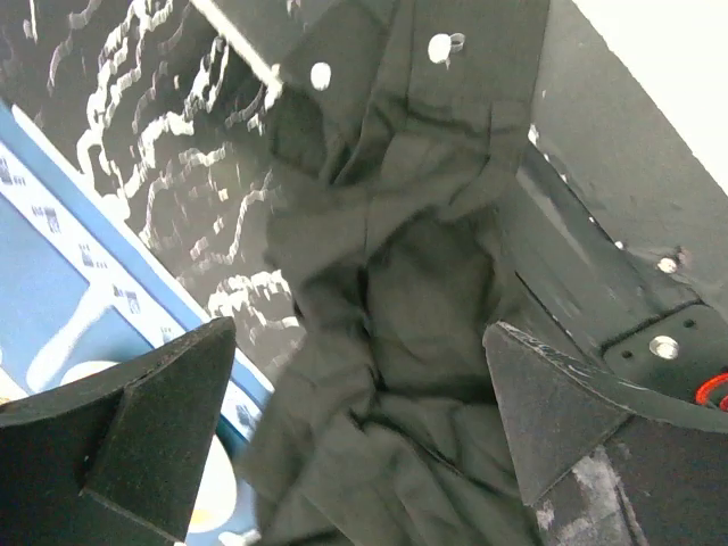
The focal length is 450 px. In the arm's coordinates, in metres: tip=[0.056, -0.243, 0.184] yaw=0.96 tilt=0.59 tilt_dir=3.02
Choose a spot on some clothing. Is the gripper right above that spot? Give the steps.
Clothing: pixel (378, 448)
Where the gripper would land: (436, 225)
Gap right in the image ≈ -0.028 m
Gap up in the image ≈ -0.167 m
Image right, in the arm's axes = (cos(yaw), sin(yaw)) = (cos(0.96), sin(0.96)) = (0.574, 0.819)
Image up, in the arm's axes = (-sin(yaw), cos(yaw)) = (-0.819, 0.574)
Move = gap right × image right + gap up × image up = -0.028 × (0.574, 0.819) + (-0.167) × (-0.819, 0.574) = (0.121, -0.119) m
Goal = tip + move = (0.056, -0.243) + (0.121, -0.119) = (0.177, -0.362) m
Distance to move = √(0.121² + (-0.119)²) = 0.170 m
Lined up (within 0.02 m)? 0.170 ≥ 0.02, so no
